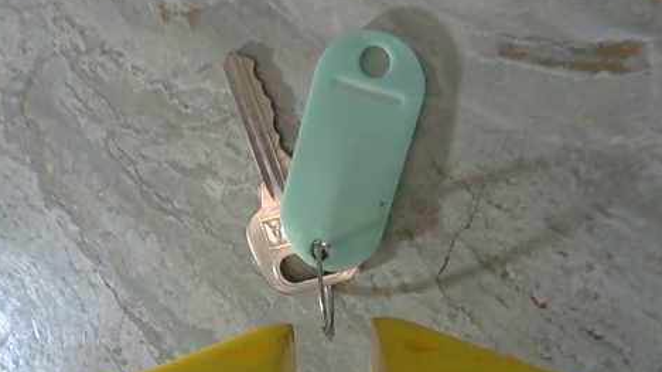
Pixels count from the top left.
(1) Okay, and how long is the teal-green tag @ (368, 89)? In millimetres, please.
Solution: 43 mm.
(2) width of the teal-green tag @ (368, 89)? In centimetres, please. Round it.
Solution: 2 cm.
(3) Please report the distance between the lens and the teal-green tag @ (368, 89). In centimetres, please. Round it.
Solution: 11 cm.
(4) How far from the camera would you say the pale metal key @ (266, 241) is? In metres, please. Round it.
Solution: 0.12 m.
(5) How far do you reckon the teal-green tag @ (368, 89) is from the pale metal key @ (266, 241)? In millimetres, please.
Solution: 41 mm.
